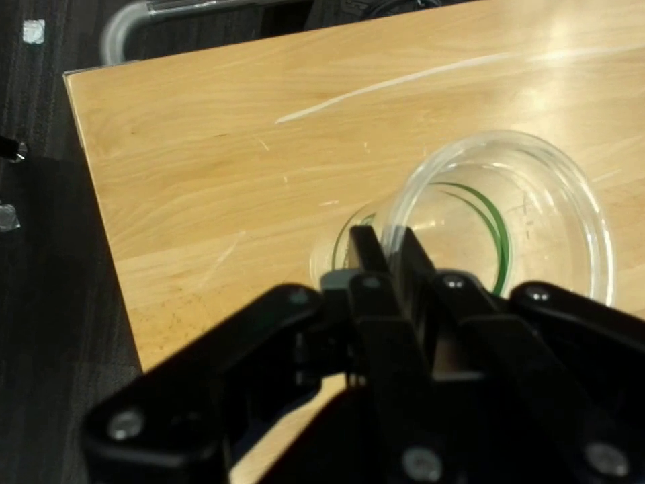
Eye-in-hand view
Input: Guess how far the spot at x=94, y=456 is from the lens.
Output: 2.9 inches.
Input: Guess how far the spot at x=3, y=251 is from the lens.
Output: 44.6 inches.
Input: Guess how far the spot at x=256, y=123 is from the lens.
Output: 16.9 inches.
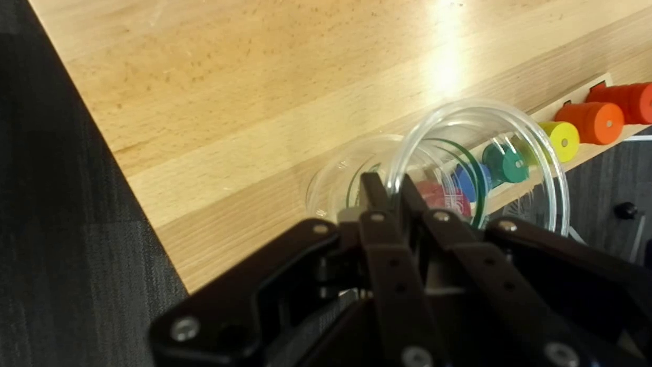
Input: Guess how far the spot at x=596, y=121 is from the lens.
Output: 13.0 inches.
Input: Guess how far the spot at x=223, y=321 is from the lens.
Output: 3.1 inches.
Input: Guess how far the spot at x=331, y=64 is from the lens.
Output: 12.4 inches.
